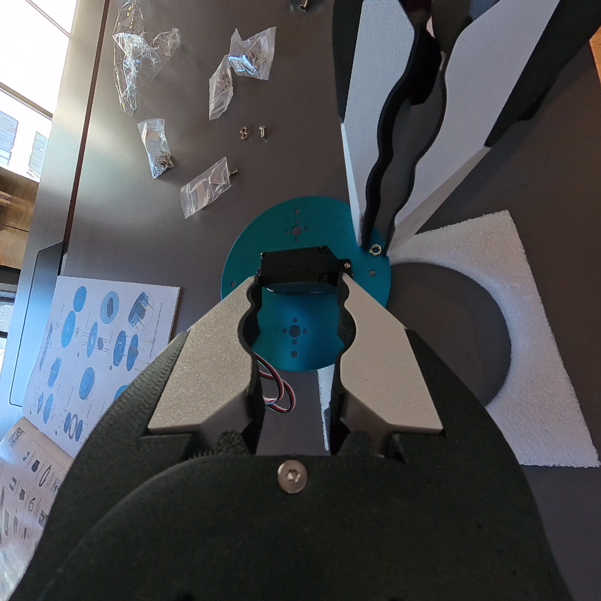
The table at pixel <162, 227> has a depth from the camera of 286 millimetres.
Between the surface at <18, 43> and the surface at <146, 63>, the one that lies farther from the camera is the surface at <18, 43>.
Of the surface at <0, 198> and the surface at <550, 403>, the more distant from the viewpoint is the surface at <0, 198>.
Along the camera's viewing axis, the surface at <83, 452> is 58 millimetres out.
In this image, the depth of the surface at <12, 459> is roughly 325 millimetres.
The estimated distance from the surface at <0, 198> to the table at pixel <162, 227> is 6594 millimetres.
